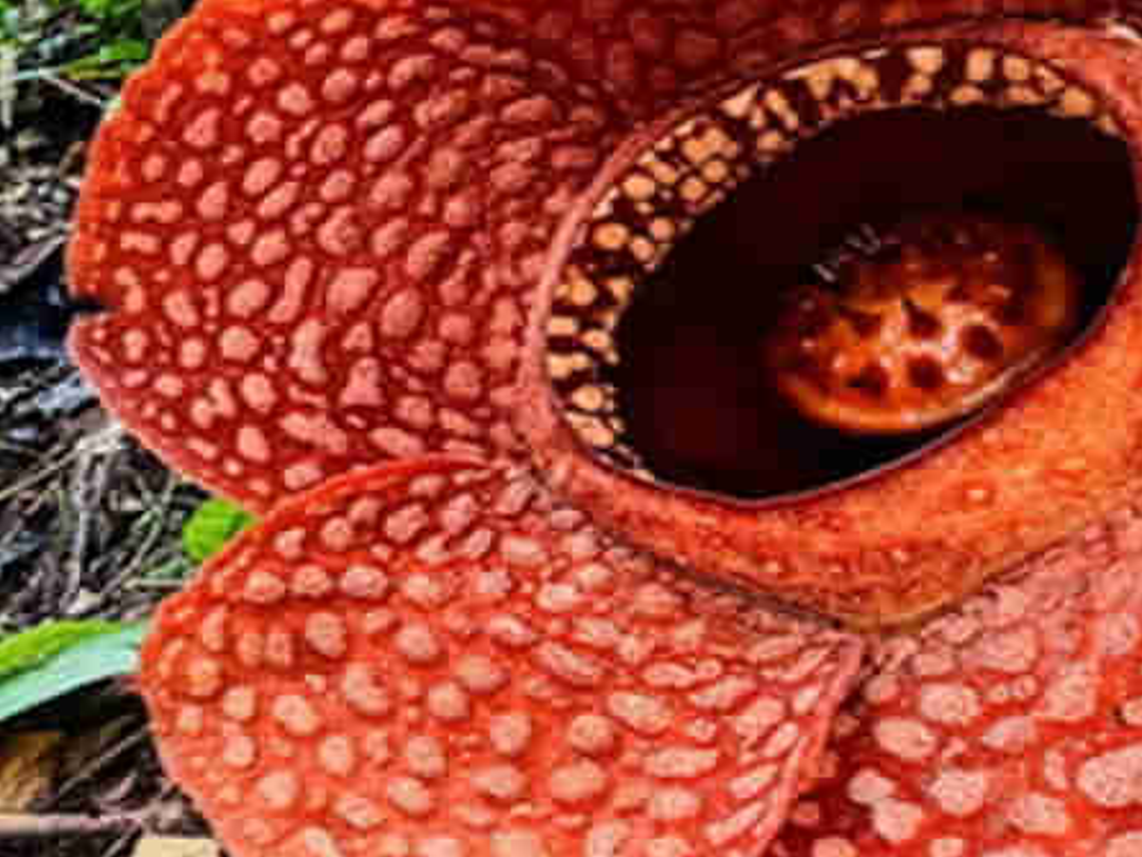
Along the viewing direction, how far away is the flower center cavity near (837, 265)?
It's 0.811m away.
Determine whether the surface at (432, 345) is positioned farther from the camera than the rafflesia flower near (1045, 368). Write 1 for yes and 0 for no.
1
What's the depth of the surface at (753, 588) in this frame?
0.688m.
